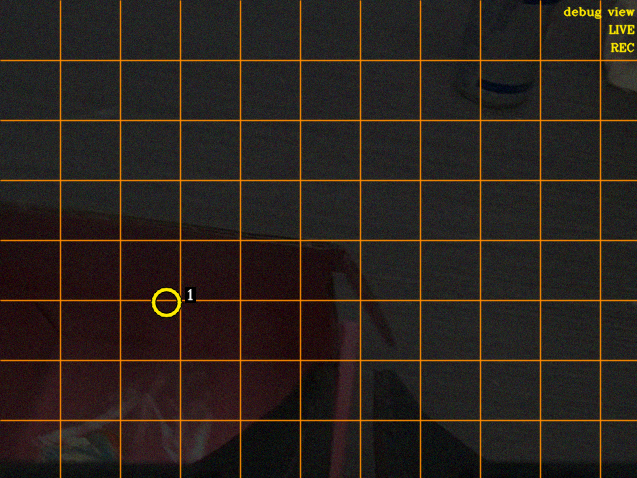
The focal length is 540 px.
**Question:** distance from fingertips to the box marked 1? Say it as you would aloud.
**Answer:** seven centimetres

